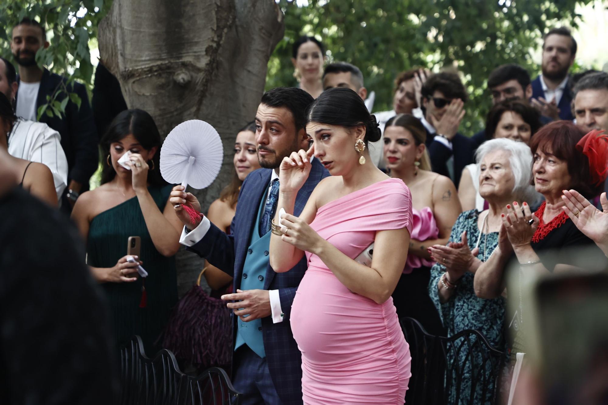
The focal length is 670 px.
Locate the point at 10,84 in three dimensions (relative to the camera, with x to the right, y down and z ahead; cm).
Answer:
(-196, -79, 449)

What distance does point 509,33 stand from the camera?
7859 mm

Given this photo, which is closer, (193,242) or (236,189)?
(193,242)

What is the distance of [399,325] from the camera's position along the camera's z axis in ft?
9.28

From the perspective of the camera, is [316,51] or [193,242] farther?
[316,51]

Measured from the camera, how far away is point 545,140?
333 centimetres

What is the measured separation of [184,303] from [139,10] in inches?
75.0

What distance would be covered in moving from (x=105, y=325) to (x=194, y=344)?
2576 millimetres

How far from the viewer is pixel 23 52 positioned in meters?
5.22

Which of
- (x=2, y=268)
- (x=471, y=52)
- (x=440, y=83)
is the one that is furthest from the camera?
(x=471, y=52)

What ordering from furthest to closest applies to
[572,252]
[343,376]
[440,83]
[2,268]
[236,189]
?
[440,83], [236,189], [572,252], [343,376], [2,268]

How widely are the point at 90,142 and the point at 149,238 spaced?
1.64m

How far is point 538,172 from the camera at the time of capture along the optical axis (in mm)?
3318

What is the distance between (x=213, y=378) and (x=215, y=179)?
6.23 ft

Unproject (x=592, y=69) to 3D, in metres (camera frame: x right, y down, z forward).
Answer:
(2.23, -1.02, 5.20)

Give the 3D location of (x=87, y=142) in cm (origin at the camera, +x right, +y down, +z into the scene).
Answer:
(-166, -46, 518)

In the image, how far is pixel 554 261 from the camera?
2980mm

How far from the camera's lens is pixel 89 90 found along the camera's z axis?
204 inches

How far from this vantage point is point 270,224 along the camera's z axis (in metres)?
3.12

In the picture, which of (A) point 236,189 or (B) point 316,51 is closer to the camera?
(A) point 236,189

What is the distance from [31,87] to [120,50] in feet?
4.06

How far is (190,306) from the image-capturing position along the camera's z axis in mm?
3809

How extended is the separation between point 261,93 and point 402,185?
2.37m
